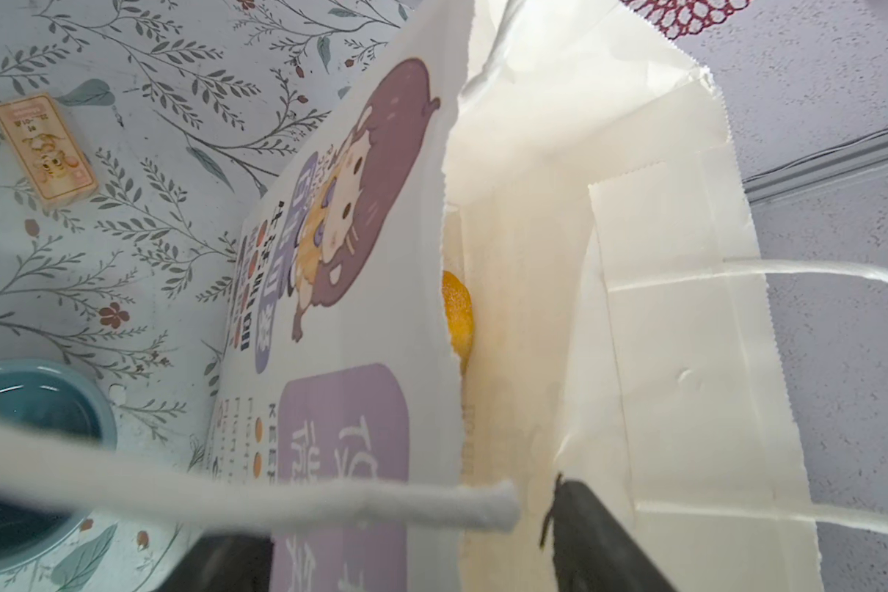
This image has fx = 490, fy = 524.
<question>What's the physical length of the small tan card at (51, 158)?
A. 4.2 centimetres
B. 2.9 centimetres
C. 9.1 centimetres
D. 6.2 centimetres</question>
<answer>D</answer>
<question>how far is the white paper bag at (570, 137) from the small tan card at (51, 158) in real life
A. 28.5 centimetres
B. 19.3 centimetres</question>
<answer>A</answer>
